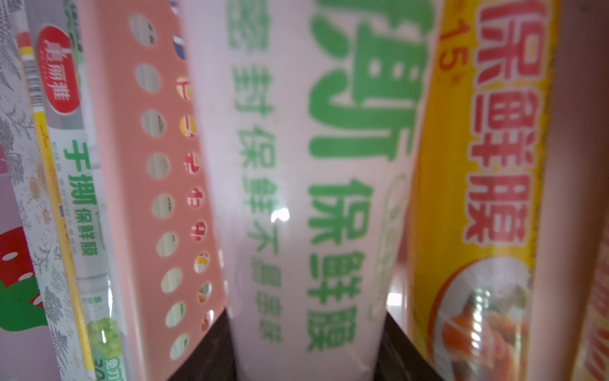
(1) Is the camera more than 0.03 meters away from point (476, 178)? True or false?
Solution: true
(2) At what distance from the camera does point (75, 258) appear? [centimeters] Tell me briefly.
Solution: In this image, the depth of point (75, 258) is roughly 17.0 centimeters.
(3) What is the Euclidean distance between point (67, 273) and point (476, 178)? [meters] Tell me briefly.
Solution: As the crow flies, point (67, 273) to point (476, 178) is 0.281 meters.
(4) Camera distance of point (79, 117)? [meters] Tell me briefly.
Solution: The estimated depth of point (79, 117) from the camera is 0.155 meters.
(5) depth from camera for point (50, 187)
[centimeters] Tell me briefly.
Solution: The estimated depth of point (50, 187) from the camera is 16.5 centimeters.
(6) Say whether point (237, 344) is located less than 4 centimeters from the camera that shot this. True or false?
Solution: false
